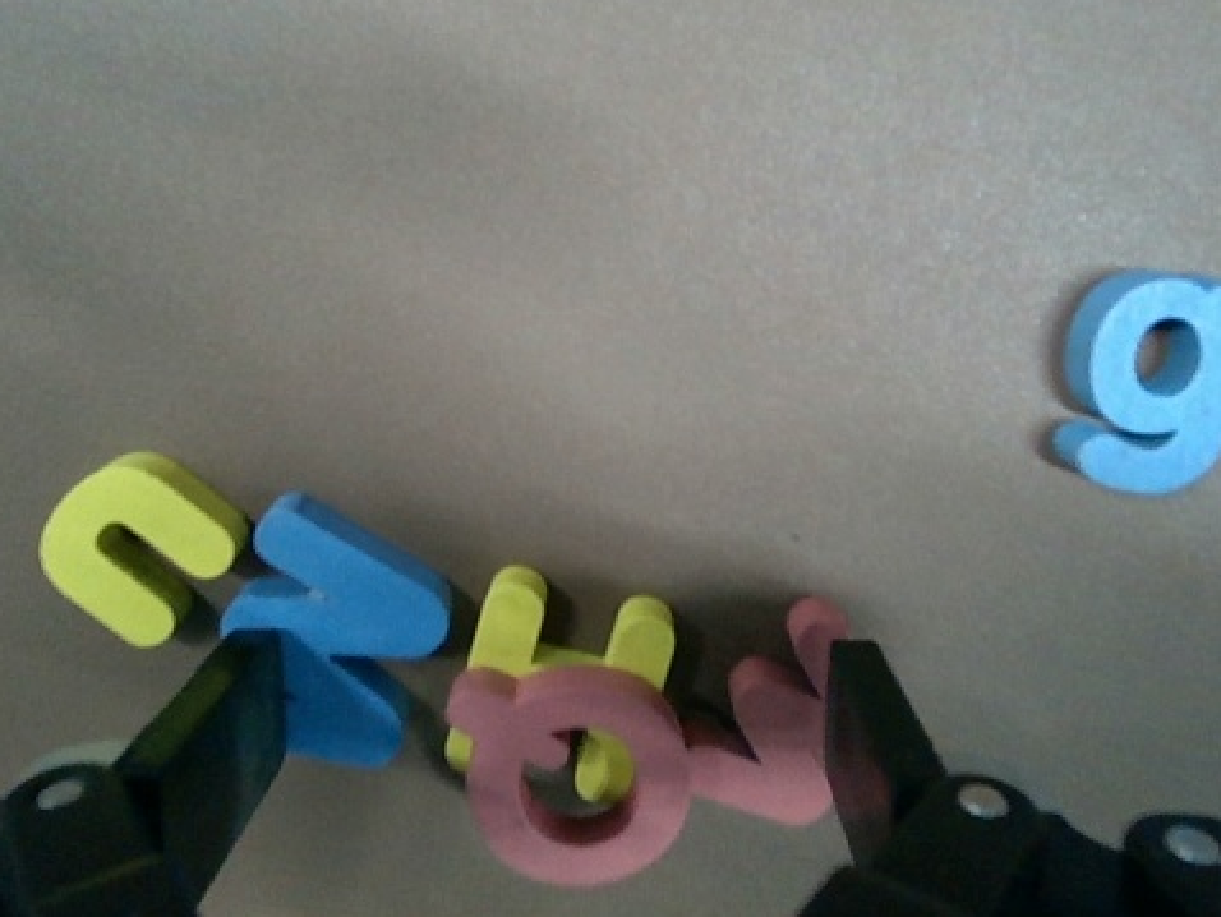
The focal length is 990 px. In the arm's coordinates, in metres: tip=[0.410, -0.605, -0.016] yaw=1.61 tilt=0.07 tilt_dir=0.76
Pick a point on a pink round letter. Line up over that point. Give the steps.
Pink round letter: at (576, 782)
Going straight down, the gripper lands at: (558, 694)
Error right in the picture ≈ 0.002 m
Error up in the picture ≈ -0.007 m
Picture right, in the arm's axes = (cos(yaw), sin(yaw)) = (cos(1.61), sin(1.61)) = (-0.039, 0.999)
Picture up, in the arm's axes = (-sin(yaw), cos(yaw)) = (-0.999, -0.039)
Move = error right · picture right + error up · picture up = 0.002 · (-0.039, 0.999) + (-0.007) · (-0.999, -0.039) = (0.007, 0.002) m
Target = tip + move = (0.410, -0.605) + (0.007, 0.002) = (0.417, -0.603) m
Length of the move = √(0.007² + 0.002²) = 0.007 m
Lined up already (within 0.02 m)? 0.007 < 0.02, so yes
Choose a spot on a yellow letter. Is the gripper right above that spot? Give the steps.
Yellow letter: at (565, 665)
Going straight down, the gripper lands at: (558, 694)
Error right in the picture ≈ 0.002 m
Error up in the picture ≈ 0.014 m
Picture right, in the arm's axes = (cos(yaw), sin(yaw)) = (cos(1.61), sin(1.61)) = (-0.039, 0.999)
Picture up, in the arm's axes = (-sin(yaw), cos(yaw)) = (-0.999, -0.039)
Move = error right · picture right + error up · picture up = 0.002 · (-0.039, 0.999) + 0.014 · (-0.999, -0.039) = (-0.014, 0.001) m
Target = tip + move = (0.410, -0.605) + (-0.014, 0.001) = (0.396, -0.604) m
Length of the move = √((-0.014)² + 0.001²) = 0.014 m
Lined up (within 0.02 m)? 0.014 < 0.02, so yes
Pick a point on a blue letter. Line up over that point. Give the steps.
Blue letter: at (338, 624)
Going straight down, the gripper lands at: (558, 694)
Error right in the picture ≈ -0.032 m
Error up in the picture ≈ 0.021 m
Picture right, in the arm's axes = (cos(yaw), sin(yaw)) = (cos(1.61), sin(1.61)) = (-0.039, 0.999)
Picture up, in the arm's axes = (-sin(yaw), cos(yaw)) = (-0.999, -0.039)
Move = error right · picture right + error up · picture up = -0.032 · (-0.039, 0.999) + 0.021 · (-0.999, -0.039) = (-0.020, -0.033) m
Target = tip + move = (0.410, -0.605) + (-0.020, -0.033) = (0.390, -0.638) m
Length of the move = √((-0.020)² + (-0.033)²) = 0.039 m
Lined up already (within 0.02 m)? 0.039 ≥ 0.02, so no
